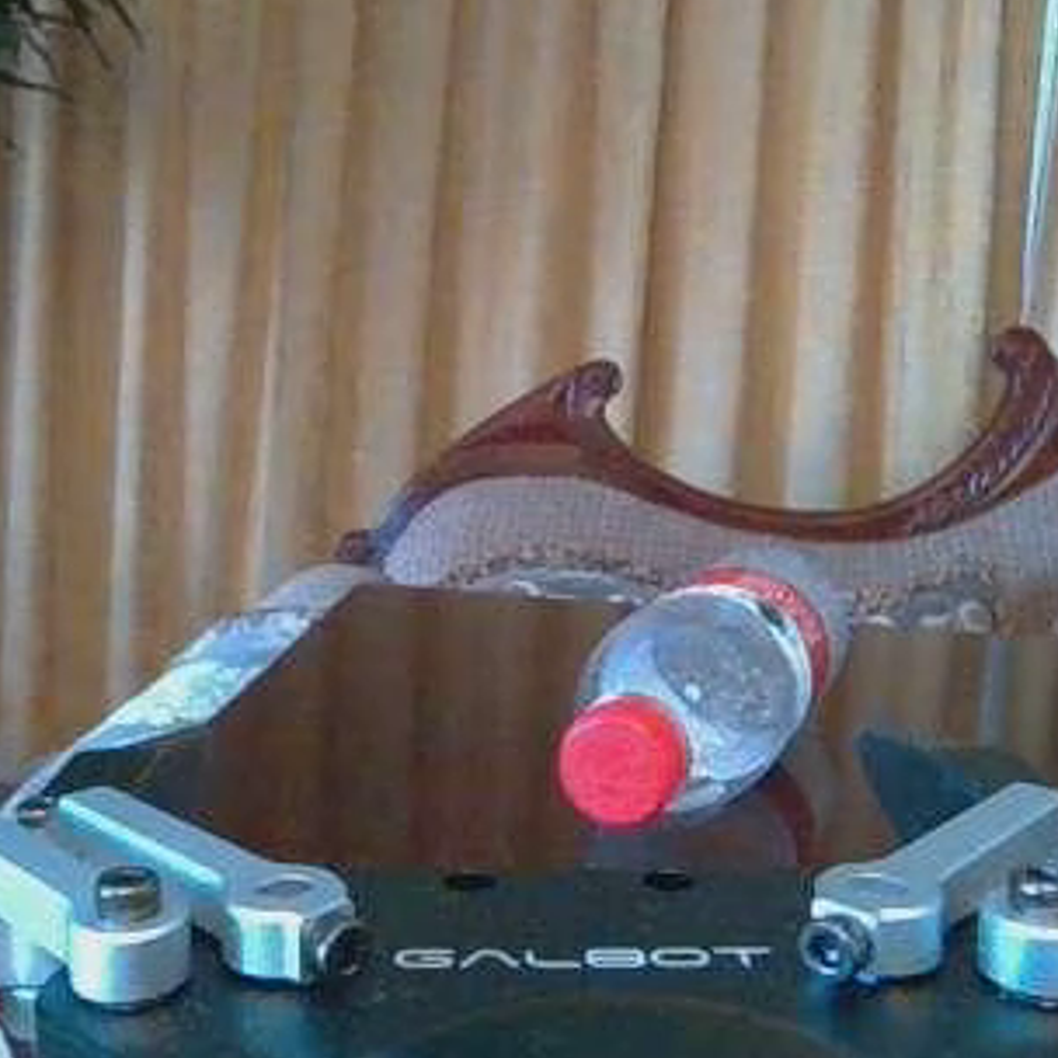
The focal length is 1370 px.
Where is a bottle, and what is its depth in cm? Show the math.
Position in the image: (697, 687)
Edge pixels: (626, 616), (771, 761)
Span in pixels = √((771 - 626)² + (761 - 616)²) = 205 px
Actual span ≈ 6.3 cm
Depth = focal length × actual span / span in pixels = 1370 × 6.3 / 205 = 42.1 cm
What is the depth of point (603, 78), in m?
2.348
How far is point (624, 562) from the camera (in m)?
1.702
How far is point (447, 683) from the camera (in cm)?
53.9
